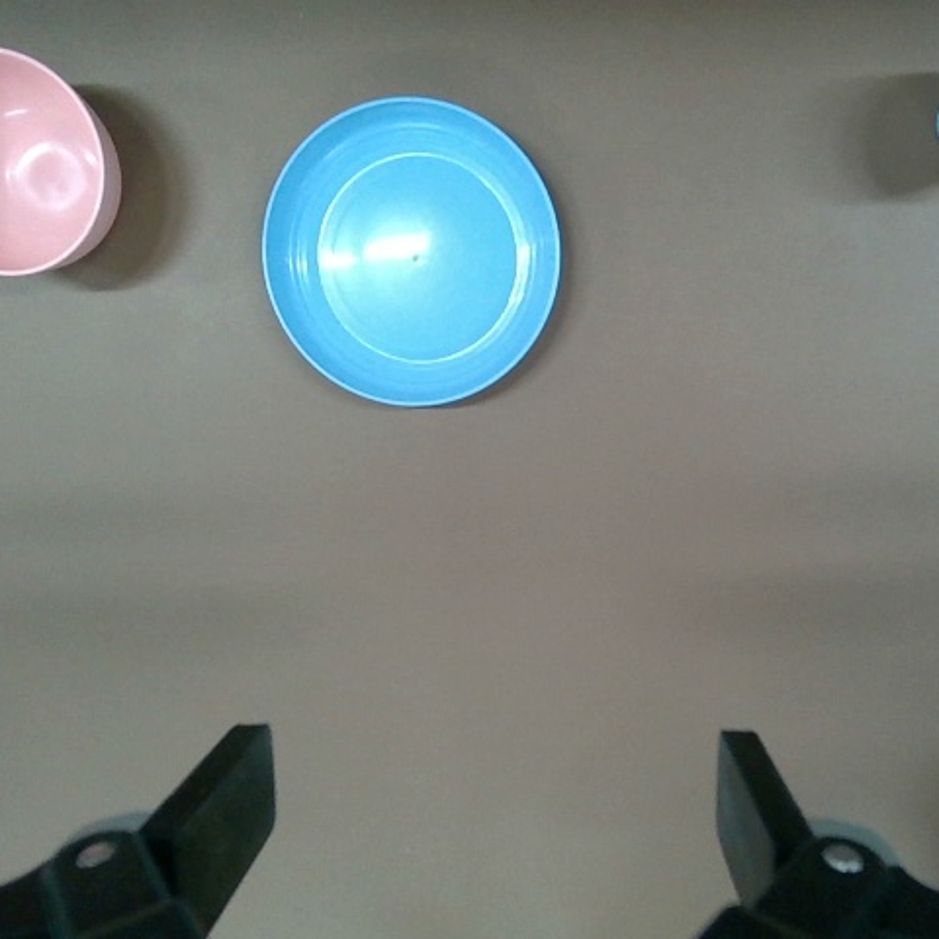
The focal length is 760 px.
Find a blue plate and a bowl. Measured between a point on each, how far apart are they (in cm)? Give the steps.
Blue plate: pixel (411, 245), depth ≈ 51.5 cm
Bowl: pixel (20, 161), depth ≈ 50.4 cm
Difference across the image ≈ 26.8 cm
Depth difference = 51.5 − 50.4 = 1.1 cm
Distance = √(difference across the image² + depth difference²) = √(26.8² + 1.1²) = 26.8 cm
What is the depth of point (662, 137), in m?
0.50
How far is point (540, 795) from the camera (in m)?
0.59
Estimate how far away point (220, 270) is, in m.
0.53
